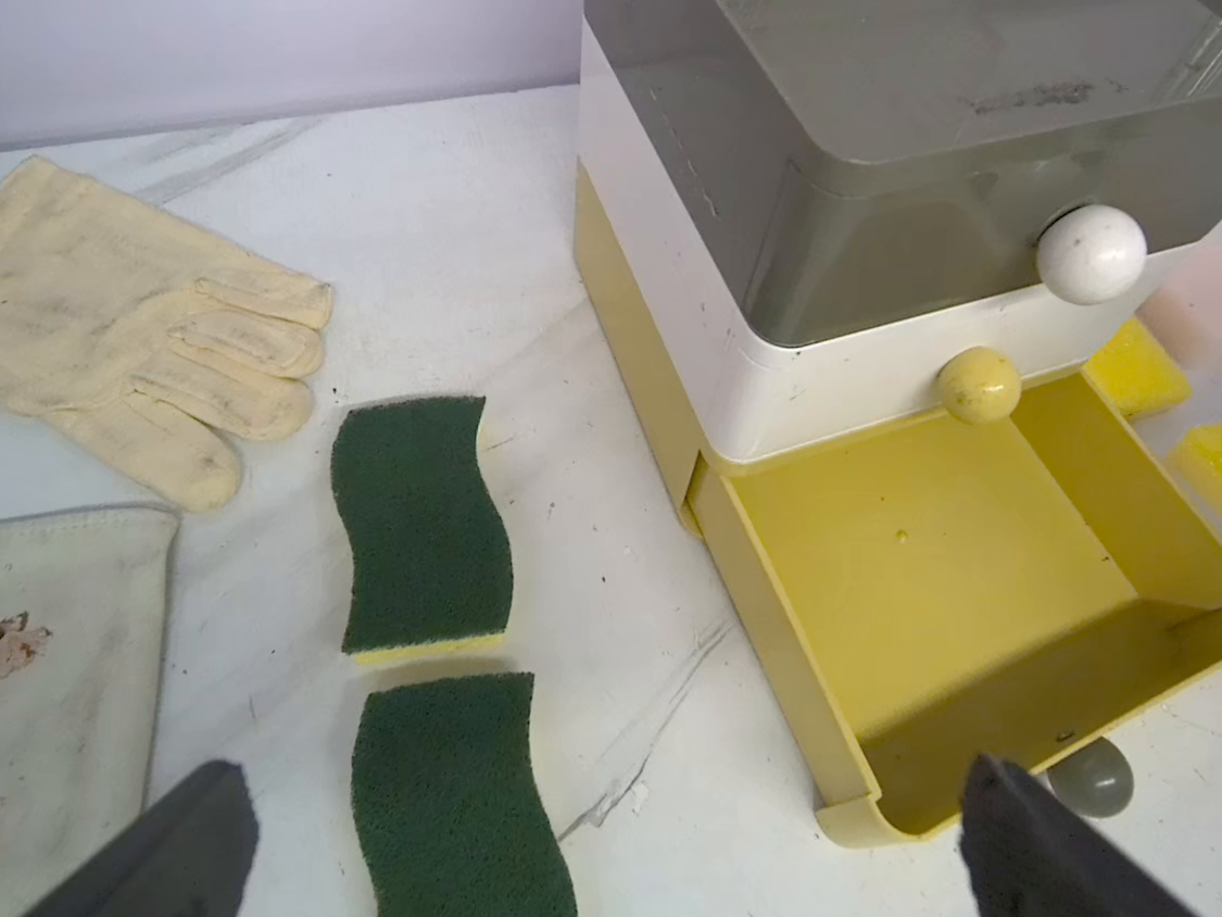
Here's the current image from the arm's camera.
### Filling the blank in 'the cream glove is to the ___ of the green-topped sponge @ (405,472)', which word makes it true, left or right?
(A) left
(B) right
A

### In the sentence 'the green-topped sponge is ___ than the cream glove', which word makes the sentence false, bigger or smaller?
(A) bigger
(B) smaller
A

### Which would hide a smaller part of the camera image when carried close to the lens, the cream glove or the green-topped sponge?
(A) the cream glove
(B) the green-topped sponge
B

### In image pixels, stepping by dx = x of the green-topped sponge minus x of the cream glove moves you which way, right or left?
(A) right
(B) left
A

